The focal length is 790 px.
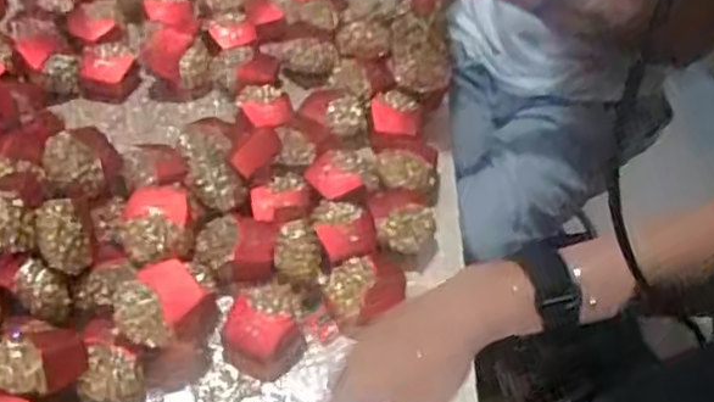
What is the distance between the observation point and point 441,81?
1.06 metres

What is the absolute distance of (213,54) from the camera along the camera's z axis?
1039 mm

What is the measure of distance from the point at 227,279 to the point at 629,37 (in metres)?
0.60

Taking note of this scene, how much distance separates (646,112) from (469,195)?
0.30 m

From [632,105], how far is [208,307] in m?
0.66

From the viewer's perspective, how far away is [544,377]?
18.77 inches

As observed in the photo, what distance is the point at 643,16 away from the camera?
3.336ft

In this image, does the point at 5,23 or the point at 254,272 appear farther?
the point at 5,23

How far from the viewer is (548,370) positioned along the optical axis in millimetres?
477

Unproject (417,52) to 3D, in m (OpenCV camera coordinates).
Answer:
(0.077, -0.190, 1.031)

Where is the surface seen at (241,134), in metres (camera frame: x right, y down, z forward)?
(-0.137, -0.078, 0.939)

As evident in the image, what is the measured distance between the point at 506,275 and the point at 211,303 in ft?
1.20

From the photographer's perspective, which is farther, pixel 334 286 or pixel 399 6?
pixel 399 6

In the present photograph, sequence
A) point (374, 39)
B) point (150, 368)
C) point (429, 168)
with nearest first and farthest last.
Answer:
point (150, 368) → point (429, 168) → point (374, 39)

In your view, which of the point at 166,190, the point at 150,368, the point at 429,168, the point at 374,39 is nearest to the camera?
the point at 150,368

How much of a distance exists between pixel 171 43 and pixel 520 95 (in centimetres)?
50.8

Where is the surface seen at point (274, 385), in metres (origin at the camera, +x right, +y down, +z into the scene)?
(-0.080, 0.180, 0.767)

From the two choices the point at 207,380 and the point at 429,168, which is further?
the point at 429,168

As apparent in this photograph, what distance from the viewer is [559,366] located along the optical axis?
47.7cm

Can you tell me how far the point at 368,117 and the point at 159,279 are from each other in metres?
0.38

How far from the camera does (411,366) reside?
19.22 inches

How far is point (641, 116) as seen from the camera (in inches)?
43.71

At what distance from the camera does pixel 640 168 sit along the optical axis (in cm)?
115.0
